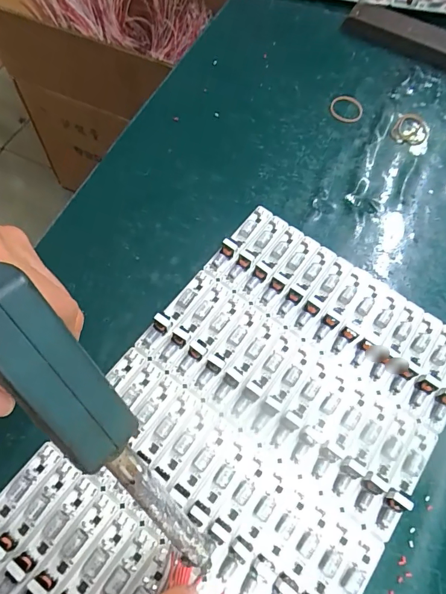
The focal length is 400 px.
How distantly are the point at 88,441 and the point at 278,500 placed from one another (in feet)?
0.46

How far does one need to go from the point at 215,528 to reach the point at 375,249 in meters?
0.22

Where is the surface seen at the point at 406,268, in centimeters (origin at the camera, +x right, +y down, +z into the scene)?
(14.0, -2.2, 30.9)

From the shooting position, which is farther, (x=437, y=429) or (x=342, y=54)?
(x=342, y=54)

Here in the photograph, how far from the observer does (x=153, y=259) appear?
0.30 meters

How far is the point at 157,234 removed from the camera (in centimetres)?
31.4

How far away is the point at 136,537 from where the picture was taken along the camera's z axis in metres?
0.23

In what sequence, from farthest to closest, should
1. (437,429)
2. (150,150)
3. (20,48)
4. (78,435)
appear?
(20,48)
(150,150)
(437,429)
(78,435)

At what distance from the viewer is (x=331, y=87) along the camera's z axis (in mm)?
389

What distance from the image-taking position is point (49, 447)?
0.799ft

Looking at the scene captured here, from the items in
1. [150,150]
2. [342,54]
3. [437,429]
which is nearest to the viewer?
[437,429]

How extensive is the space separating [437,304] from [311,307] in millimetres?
97

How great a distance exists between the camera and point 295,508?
0.24 meters

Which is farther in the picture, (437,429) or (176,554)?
(437,429)

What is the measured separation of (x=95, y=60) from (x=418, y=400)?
0.77 metres

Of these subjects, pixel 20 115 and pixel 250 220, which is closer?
pixel 250 220

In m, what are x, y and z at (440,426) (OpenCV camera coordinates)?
(0.140, 0.084, 0.260)

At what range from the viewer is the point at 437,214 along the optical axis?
33.4 cm

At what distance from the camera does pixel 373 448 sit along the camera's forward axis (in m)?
0.25

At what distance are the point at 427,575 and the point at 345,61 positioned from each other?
43.6 cm

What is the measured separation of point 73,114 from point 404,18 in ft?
2.47

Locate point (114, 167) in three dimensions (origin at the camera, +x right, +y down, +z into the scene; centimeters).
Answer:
(-9.0, -10.7, 33.4)

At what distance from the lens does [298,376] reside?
265 millimetres
